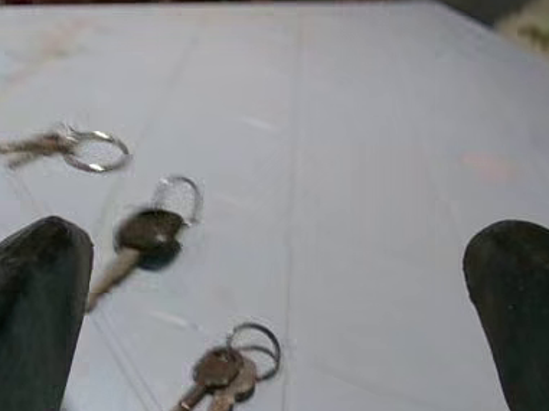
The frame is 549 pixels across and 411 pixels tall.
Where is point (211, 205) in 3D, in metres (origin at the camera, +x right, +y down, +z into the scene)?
(-0.040, 0.000, 0.360)

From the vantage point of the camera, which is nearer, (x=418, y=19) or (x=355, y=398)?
(x=355, y=398)

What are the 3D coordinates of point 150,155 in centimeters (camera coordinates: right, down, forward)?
(-8.4, -3.4, 39.0)

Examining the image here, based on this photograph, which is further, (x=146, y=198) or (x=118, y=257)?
(x=146, y=198)

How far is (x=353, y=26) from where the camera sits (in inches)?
31.85

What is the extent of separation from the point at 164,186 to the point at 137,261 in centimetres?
7.4

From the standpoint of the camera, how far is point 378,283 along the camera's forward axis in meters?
0.334

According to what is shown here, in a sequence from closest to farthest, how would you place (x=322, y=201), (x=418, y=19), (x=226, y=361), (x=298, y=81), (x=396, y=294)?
(x=226, y=361)
(x=396, y=294)
(x=322, y=201)
(x=298, y=81)
(x=418, y=19)

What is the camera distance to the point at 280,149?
1.441ft

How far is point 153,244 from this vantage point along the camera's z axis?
11.89 inches

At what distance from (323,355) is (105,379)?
0.335 ft

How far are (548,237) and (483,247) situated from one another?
12 millimetres

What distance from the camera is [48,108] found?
0.414m

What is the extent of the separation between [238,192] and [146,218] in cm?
8.1

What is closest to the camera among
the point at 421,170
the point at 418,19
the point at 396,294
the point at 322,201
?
the point at 396,294

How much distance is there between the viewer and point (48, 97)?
42.7cm

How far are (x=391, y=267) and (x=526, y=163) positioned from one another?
24.3 centimetres

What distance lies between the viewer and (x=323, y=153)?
1.471ft

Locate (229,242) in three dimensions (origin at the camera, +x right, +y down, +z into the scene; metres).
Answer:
(-0.026, 0.022, 0.334)

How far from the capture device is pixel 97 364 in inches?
9.77

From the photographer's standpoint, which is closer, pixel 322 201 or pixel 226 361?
pixel 226 361

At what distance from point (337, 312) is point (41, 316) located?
24.3 cm

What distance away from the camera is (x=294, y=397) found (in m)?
0.256
